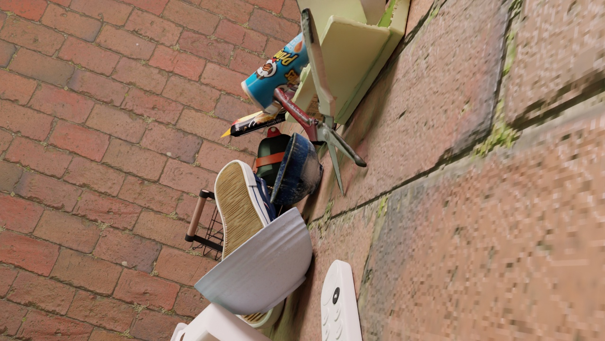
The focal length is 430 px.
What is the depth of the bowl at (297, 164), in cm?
66.0
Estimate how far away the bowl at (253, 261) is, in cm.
51.1
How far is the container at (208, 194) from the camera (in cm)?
94.7
